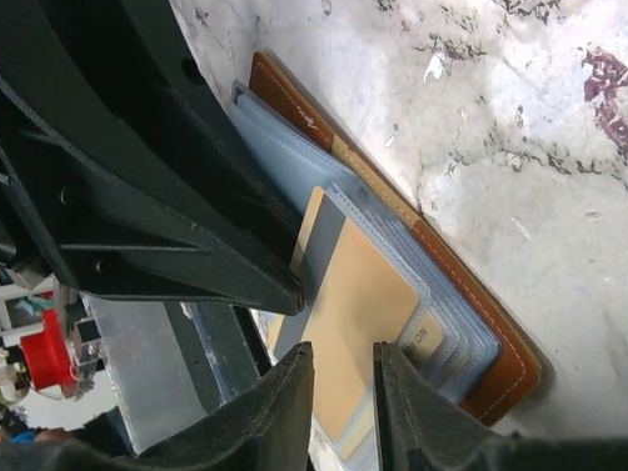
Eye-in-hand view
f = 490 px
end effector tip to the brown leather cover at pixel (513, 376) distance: 5 cm.
